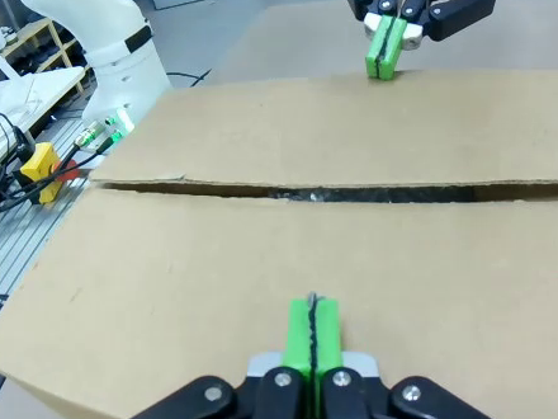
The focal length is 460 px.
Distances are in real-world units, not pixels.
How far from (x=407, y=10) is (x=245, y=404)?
240 millimetres

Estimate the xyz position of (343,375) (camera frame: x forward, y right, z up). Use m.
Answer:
(0.100, 0.015, -0.038)

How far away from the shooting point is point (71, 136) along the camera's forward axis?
83.2 cm

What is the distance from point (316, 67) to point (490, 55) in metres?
0.198

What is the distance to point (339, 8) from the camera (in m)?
0.642

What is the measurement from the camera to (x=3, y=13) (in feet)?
7.904

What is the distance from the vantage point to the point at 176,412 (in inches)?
3.37

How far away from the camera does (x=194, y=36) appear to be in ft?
9.198

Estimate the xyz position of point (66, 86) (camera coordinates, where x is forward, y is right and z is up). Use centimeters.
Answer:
(88.3, -44.9, 25.8)

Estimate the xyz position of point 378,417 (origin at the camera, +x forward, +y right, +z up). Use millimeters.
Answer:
(89, 21, -44)

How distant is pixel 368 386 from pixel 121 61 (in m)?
0.656

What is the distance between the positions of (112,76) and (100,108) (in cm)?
6.4

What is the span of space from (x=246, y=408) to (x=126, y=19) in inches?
25.69

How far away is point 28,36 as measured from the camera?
2145 mm

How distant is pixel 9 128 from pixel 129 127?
0.320 metres

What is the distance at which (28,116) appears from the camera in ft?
2.692

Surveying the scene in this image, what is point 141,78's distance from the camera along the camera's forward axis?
0.669 m

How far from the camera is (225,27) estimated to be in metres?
2.763
